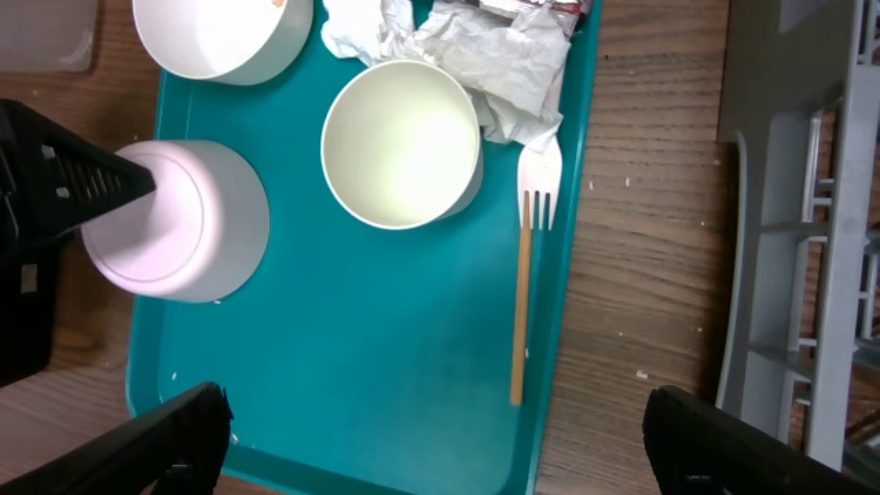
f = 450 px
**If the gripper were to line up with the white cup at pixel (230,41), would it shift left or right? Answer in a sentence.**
From the hand's current position, the white cup at pixel (230,41) is to the left.

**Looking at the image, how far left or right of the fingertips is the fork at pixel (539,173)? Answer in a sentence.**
The lateral shift required before the jaws line up with the fork at pixel (539,173) is 2.3 in to the right.

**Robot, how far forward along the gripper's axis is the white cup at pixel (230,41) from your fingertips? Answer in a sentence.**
The approach-axis offset between the TCP and the white cup at pixel (230,41) is 11.0 in.

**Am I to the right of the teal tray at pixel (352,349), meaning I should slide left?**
yes

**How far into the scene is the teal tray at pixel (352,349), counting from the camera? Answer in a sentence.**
The camera's distance to the teal tray at pixel (352,349) comes out to 11.8 in.

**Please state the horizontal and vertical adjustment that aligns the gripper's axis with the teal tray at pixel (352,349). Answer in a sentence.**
Aligning the claw with the teal tray at pixel (352,349) in the tool frame takes 2.3 in to the left and 4.6 in down.

